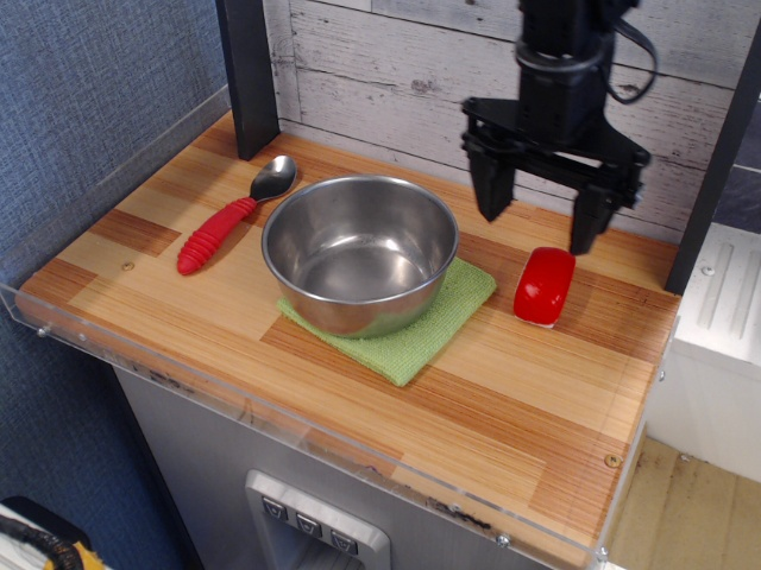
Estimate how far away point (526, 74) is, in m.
0.342
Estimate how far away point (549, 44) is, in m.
0.324
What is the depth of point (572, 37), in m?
0.315
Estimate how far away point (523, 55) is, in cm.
33.1
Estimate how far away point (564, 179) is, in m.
0.376
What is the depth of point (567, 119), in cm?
34.4
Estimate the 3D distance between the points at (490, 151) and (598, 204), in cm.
6.5
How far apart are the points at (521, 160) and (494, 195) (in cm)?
3.0
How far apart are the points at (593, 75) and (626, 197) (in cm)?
6.2
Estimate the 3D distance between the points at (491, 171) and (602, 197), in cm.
6.4
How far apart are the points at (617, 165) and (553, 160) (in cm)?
3.4
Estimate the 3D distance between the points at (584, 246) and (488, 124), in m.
0.084
